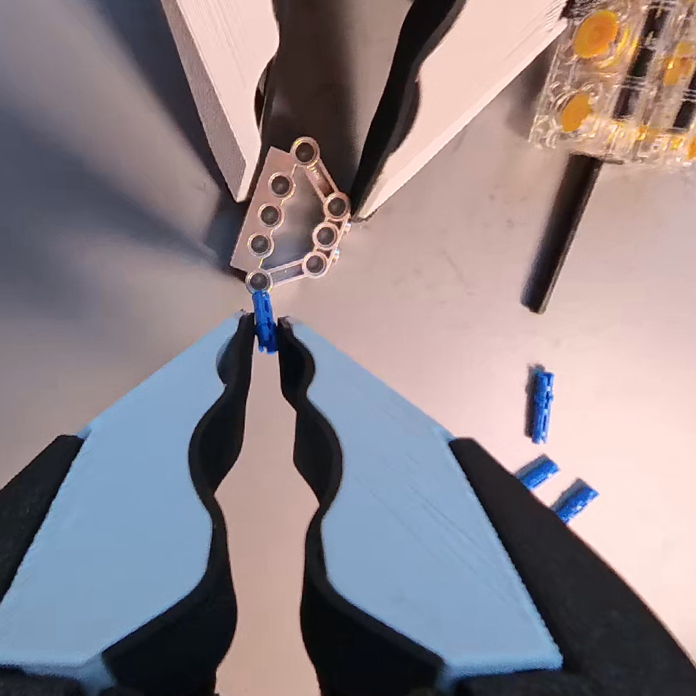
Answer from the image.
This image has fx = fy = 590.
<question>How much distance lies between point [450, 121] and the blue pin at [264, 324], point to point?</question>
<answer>6.0 centimetres.</answer>
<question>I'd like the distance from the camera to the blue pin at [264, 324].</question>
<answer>14.4 centimetres.</answer>
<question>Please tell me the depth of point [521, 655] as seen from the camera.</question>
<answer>6.6 centimetres.</answer>
